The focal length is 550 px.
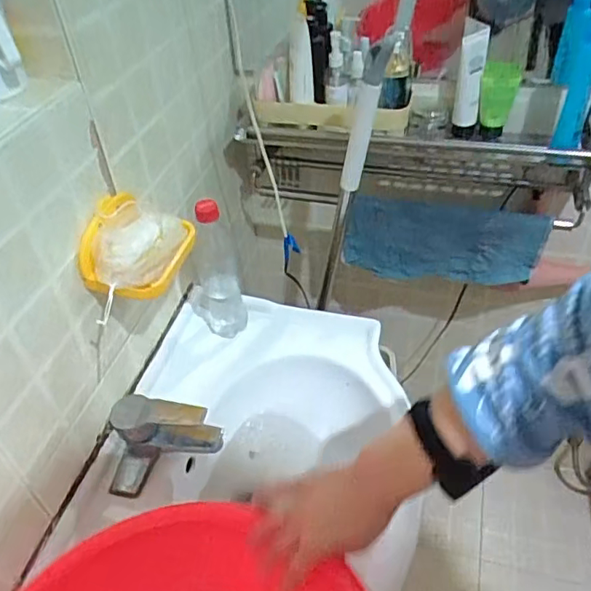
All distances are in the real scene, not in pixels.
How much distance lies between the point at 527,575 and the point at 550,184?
863 millimetres

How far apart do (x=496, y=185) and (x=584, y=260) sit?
0.705ft

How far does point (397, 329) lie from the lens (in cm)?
125.7

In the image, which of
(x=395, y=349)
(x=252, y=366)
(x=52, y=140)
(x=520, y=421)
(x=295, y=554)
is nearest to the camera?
(x=520, y=421)

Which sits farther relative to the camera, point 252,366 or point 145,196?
point 252,366

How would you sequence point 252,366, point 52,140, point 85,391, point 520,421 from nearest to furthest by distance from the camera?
point 520,421 → point 52,140 → point 85,391 → point 252,366

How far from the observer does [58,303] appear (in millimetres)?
601

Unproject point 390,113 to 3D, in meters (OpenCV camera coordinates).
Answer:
(0.141, -0.271, 0.823)

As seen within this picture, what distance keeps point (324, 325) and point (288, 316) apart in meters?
0.06

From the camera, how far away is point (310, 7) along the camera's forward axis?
893 millimetres

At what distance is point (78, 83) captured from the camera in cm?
58.6

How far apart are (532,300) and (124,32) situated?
889 millimetres

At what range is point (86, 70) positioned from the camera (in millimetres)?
590

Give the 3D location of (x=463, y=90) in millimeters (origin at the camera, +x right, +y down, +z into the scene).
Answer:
(256, -313, 846)

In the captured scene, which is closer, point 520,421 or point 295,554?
point 520,421

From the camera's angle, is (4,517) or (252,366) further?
(252,366)

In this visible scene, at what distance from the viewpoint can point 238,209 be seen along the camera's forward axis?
3.571ft

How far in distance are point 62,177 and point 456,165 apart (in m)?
0.65

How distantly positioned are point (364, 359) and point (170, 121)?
1.449 feet

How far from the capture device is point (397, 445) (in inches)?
18.69

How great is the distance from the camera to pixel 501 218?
913mm

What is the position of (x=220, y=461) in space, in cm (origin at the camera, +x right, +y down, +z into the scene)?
(-11.0, 24.4, 81.5)

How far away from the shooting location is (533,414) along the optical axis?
41.7cm
